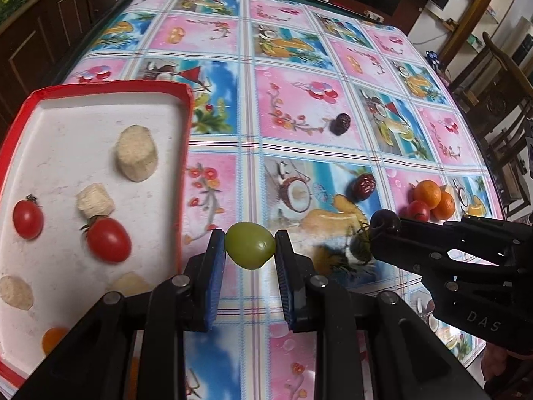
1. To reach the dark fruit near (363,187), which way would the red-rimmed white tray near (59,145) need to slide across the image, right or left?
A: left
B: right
B
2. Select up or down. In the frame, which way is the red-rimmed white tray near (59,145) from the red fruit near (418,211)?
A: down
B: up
B
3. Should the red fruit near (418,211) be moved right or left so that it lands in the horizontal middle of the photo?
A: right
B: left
B
